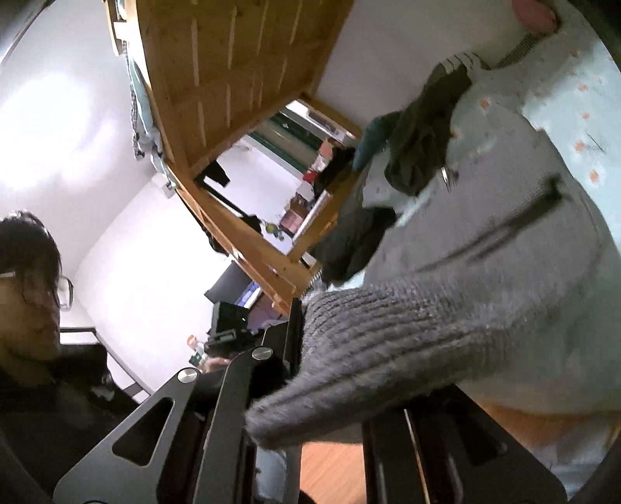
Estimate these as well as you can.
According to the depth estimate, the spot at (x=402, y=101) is 117.8cm from the camera.
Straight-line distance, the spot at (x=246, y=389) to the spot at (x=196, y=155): 119.8cm.
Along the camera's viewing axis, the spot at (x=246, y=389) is 6.4cm out.
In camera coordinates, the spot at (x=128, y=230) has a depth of 216.1cm.
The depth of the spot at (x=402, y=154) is 68.4cm.
